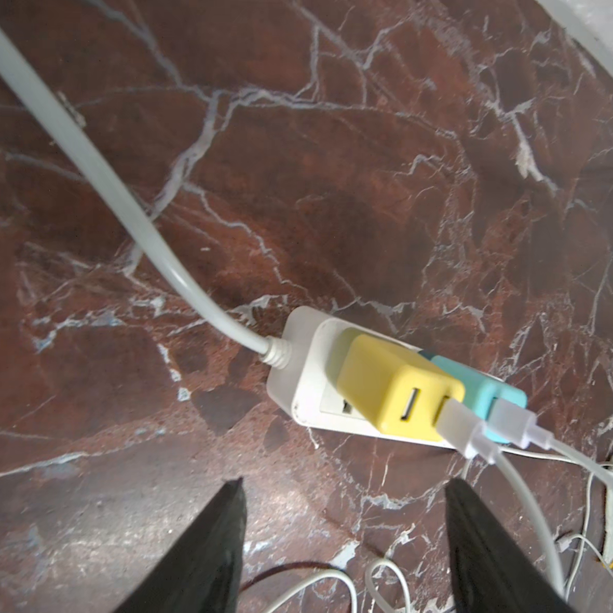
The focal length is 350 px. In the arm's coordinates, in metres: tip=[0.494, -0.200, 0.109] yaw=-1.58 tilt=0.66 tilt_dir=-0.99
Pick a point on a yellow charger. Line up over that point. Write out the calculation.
Yellow charger: at (394, 390)
Where the gripper would land: (243, 389)
Error right in the image ≈ 0.032 m
Error up in the image ≈ 0.017 m
Image right, in the arm's axes = (cos(yaw), sin(yaw)) = (cos(-1.58), sin(-1.58)) = (-0.009, -1.000)
Image up, in the arm's axes = (-sin(yaw), cos(yaw)) = (1.000, -0.009)
Move = error right × image right + error up × image up = 0.032 × (-0.009, -1.000) + 0.017 × (1.000, -0.009) = (0.017, -0.032) m
Goal = tip + move = (0.494, -0.200) + (0.017, -0.032) = (0.511, -0.232) m
Distance to move = √(0.017² + (-0.032)²) = 0.036 m
Lined up to begin with (within 0.02 m)? 0.036 ≥ 0.02, so no
